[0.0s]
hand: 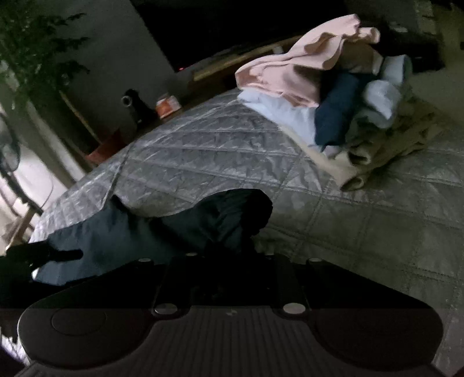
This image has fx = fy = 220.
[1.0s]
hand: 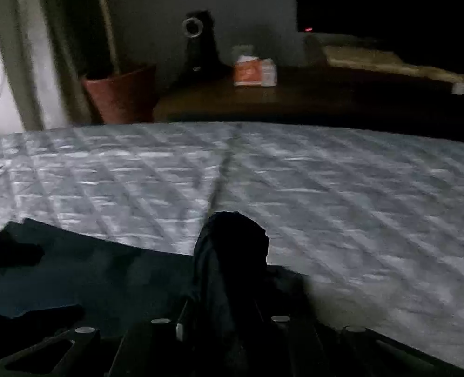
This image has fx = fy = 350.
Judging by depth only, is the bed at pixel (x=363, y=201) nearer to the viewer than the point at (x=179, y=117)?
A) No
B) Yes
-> B
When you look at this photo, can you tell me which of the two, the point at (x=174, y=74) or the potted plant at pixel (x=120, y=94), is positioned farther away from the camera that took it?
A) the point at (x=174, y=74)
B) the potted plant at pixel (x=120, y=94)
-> A
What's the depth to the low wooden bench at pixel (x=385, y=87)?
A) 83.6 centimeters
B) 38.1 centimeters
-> A
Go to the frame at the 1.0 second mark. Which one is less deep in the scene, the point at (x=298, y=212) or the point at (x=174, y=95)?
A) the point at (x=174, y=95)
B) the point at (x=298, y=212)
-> B
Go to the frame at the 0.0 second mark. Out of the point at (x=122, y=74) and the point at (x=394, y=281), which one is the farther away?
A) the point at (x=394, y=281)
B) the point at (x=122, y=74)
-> B
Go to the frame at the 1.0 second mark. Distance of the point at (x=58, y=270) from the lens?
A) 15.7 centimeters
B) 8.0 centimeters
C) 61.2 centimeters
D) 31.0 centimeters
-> D
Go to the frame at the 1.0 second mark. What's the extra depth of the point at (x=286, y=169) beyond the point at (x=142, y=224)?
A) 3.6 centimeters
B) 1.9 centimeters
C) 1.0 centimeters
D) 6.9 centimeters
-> D
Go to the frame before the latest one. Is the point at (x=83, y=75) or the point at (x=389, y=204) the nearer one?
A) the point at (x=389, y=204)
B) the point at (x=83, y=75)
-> A
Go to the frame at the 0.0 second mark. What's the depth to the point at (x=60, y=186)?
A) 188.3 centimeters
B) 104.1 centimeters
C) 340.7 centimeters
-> B
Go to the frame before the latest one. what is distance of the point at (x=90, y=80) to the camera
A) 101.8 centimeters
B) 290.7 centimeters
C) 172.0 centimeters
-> A
